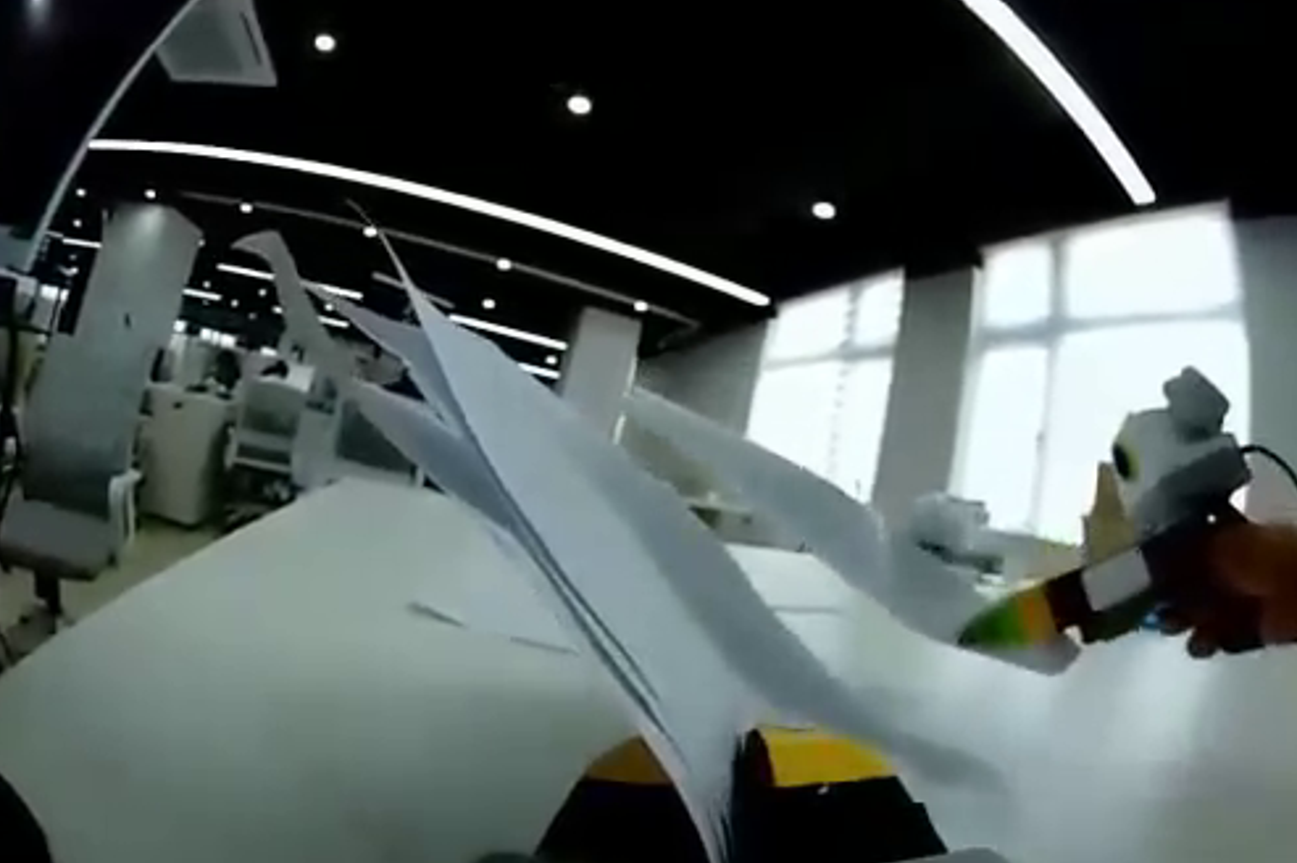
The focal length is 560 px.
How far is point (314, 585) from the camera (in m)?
0.291
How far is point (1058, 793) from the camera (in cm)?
20.8
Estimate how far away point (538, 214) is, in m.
3.701
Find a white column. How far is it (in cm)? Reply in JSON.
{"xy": [598, 374], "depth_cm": 600.1}
